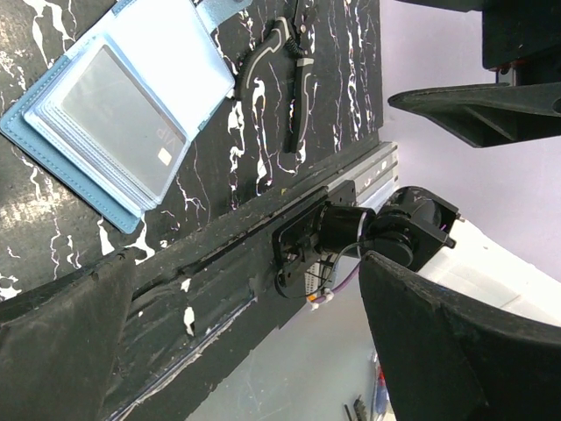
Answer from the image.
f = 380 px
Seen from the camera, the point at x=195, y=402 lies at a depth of 13 in.
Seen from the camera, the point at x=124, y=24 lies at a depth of 9 in.
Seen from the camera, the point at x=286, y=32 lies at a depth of 15 in.
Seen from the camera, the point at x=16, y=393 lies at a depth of 3 in.
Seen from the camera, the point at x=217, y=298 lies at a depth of 14 in.
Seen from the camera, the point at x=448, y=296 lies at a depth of 4 in.
